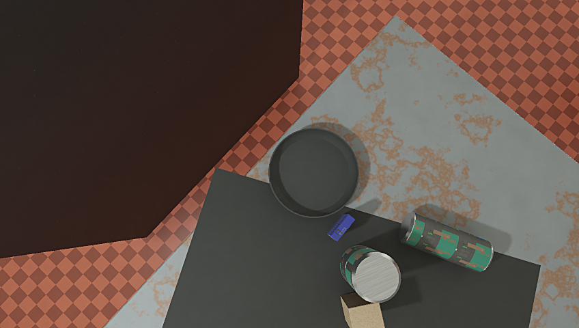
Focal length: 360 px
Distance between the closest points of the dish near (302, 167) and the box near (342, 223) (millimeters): 10 mm
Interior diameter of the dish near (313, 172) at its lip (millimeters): 146 mm
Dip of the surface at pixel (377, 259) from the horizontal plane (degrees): 1°
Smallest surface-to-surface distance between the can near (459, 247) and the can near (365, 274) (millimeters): 42 mm
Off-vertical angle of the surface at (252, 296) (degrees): 90°
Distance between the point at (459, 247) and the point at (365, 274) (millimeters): 176 mm
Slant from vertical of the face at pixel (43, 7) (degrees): 0°
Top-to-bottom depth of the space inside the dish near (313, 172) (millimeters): 22 mm
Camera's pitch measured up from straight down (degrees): 8°
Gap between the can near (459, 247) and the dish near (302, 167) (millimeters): 94 mm
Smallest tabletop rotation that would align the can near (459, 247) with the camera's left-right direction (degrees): 21°
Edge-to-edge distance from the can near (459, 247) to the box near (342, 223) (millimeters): 84 mm
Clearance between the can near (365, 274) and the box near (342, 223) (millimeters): 28 mm
